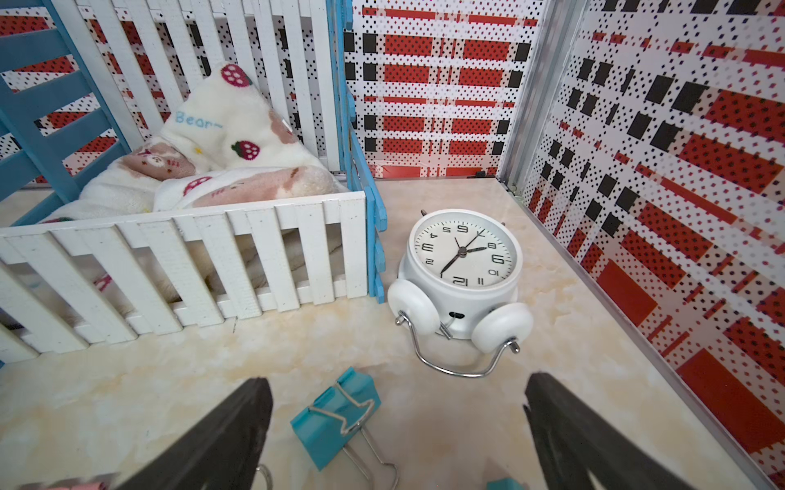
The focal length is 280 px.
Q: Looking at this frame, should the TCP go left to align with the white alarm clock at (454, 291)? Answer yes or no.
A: no
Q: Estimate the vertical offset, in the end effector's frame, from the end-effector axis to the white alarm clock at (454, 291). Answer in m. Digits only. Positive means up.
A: -0.040
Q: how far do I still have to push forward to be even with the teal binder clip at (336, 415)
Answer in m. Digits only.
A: 0.041
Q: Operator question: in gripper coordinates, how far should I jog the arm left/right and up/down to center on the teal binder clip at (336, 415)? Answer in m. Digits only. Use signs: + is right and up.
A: (-0.036, -0.074)
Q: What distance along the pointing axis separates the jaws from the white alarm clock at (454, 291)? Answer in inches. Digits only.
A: 4.4
